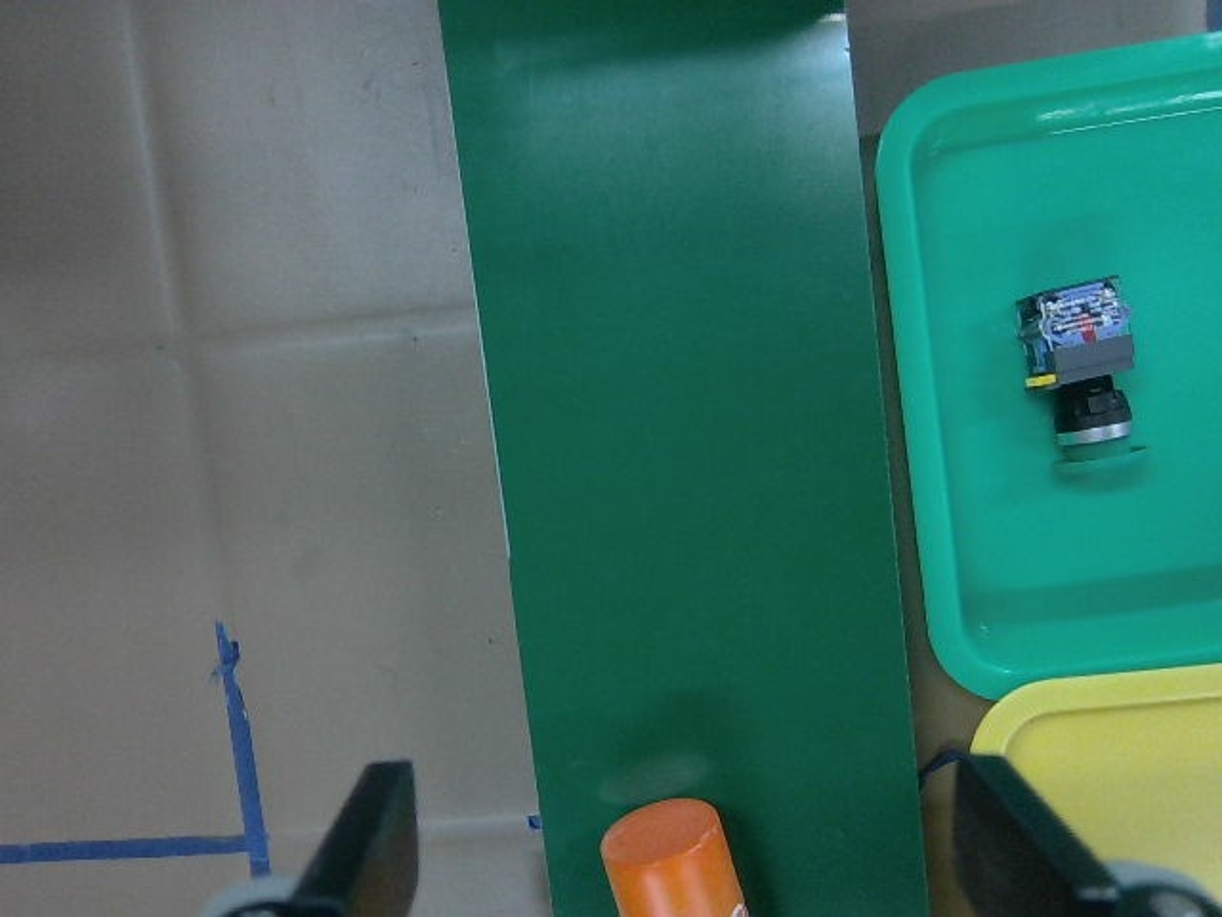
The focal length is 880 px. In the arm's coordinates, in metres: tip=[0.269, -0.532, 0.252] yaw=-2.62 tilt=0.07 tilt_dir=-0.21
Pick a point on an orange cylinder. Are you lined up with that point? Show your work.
Orange cylinder: at (669, 860)
Going straight down, the gripper lands at: (673, 589)
Error right in the image ≈ -0.003 m
Error up in the image ≈ -0.094 m
Image right, in the arm's axes = (cos(yaw), sin(yaw)) = (cos(-2.62), sin(-2.62)) = (-0.867, -0.498)
Image up, in the arm's axes = (-sin(yaw), cos(yaw)) = (0.498, -0.867)
Move = error right × image right + error up × image up = -0.003 × (-0.867, -0.498) + (-0.094) × (0.498, -0.867) = (-0.044, 0.083) m
New position = tip + move = (0.269, -0.532) + (-0.044, 0.083) = (0.225, -0.449) m
Length of the move = √((-0.044)² + 0.083²) = 0.094 m
Lined up (within 0.02 m)? 0.094 ≥ 0.02, so no
